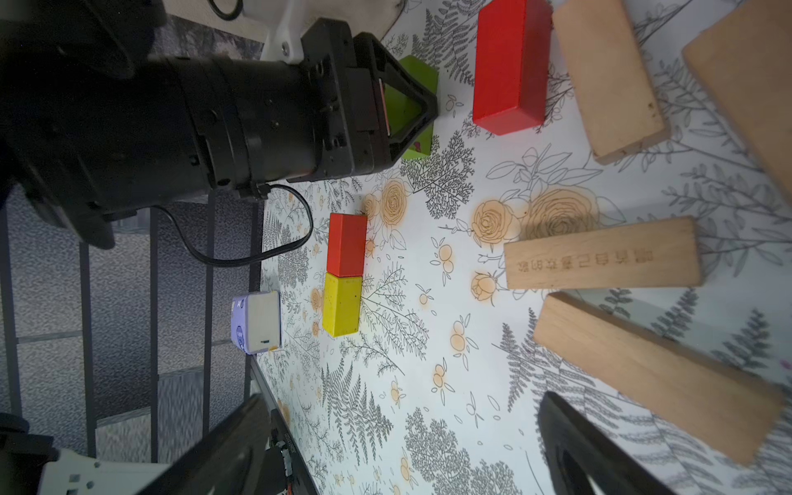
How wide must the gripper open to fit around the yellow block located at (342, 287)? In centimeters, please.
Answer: roughly 3.9 cm
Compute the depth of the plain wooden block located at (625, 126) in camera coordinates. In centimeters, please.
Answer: 11.5 cm or so.
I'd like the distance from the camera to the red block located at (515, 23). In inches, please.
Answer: Its depth is about 5.4 in.
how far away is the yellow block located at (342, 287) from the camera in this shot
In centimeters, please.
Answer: Somewhere near 28.7 cm.
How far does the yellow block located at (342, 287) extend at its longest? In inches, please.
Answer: That's around 2.3 in.
